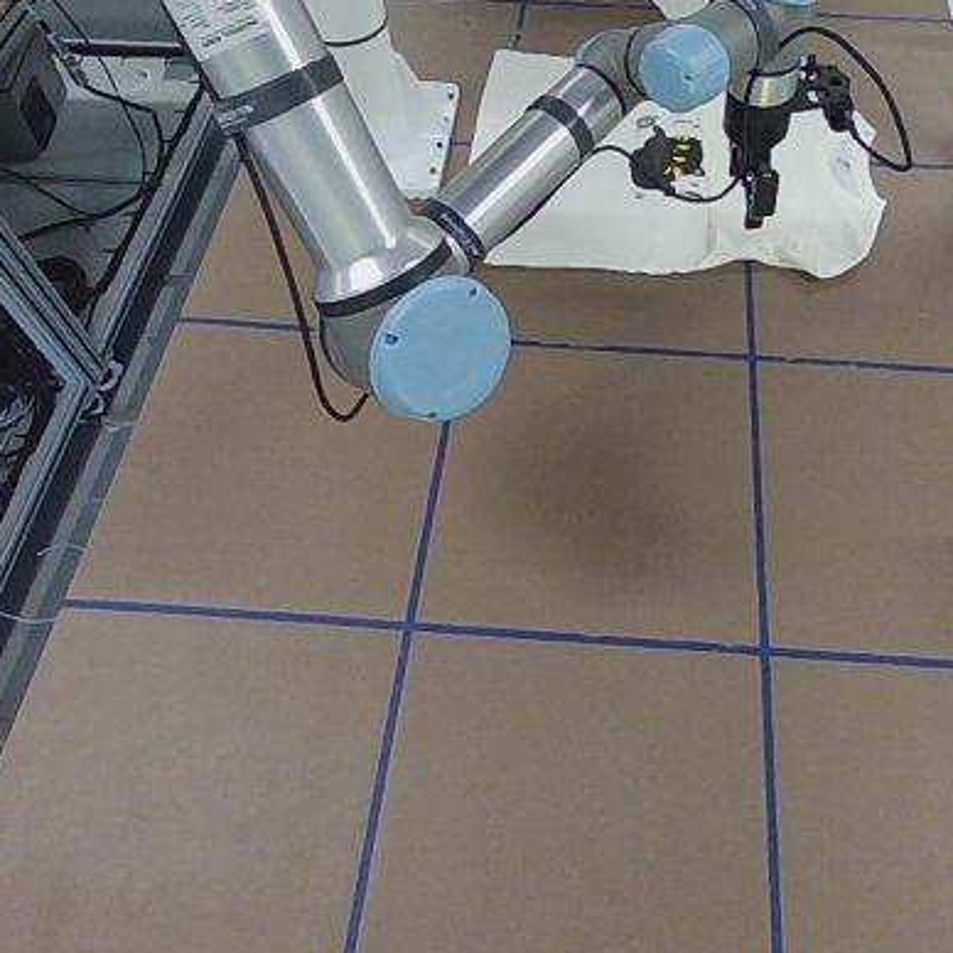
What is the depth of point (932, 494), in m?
1.11
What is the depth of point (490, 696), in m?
0.98
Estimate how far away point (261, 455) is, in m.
1.15
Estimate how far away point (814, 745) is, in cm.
94.9
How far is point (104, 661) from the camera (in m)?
1.00
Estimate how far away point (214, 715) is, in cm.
96.1
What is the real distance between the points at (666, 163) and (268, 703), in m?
0.96
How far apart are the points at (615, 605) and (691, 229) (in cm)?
59.9
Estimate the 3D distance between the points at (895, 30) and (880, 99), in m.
0.19
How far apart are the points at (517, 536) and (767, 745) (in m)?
0.36
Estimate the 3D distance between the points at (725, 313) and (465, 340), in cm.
64.6
